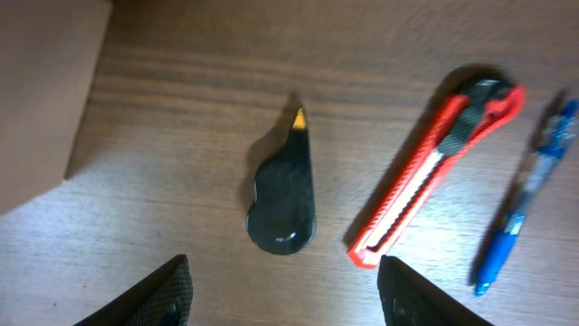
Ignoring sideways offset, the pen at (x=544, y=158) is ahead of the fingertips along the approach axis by 4 in.
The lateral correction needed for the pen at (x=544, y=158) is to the right.
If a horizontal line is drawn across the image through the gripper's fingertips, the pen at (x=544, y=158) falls above it.
